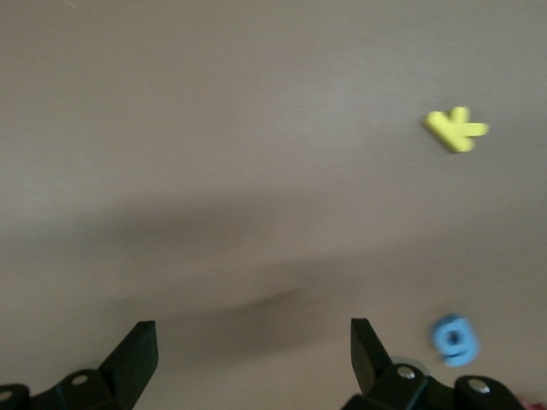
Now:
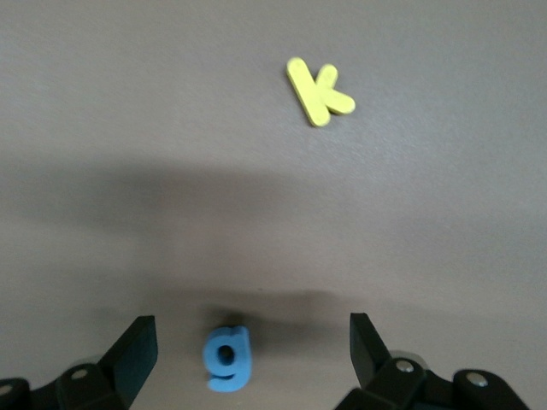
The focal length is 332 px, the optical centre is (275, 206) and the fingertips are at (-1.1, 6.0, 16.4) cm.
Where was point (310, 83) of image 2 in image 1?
[447, 124]
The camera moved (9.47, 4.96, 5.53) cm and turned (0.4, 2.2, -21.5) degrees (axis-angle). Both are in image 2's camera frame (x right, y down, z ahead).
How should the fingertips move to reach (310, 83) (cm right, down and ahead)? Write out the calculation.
In image 1: (447, 124)
Lens distortion: small
Corrected for the turn = (447, 124) rotated by (-0.4, -2.2, 21.5) degrees = (448, 193)
Disparity in x = 448 − 310 = 138 px
Pixels from centre = 448 − 275 = 173 px
Depth = (focal length × move right − pixels from centre × move ahead) / disparity = (332 × 9.47 − 173 × 5.53) / 138 = (3144.04 − 956.69) / 138 = 2187.35 / 138 = 15.9 cm
Right of the camera = (x − centre x) × depth / focal length = (310 − 275) × 15.9 / 332 = 1.7 cm
Down from the camera = (y − centre y) × depth / focal length = (83 − 206) × 15.9 / 332 = -5.9 cm
From the fingertips = (right, down, depth) − fingertips = (1.7, -5.9, 15.9) − (-1.1, 6.0, 16.4) = (2.8, -11.9, -0.5) cm
Between the fingers? no
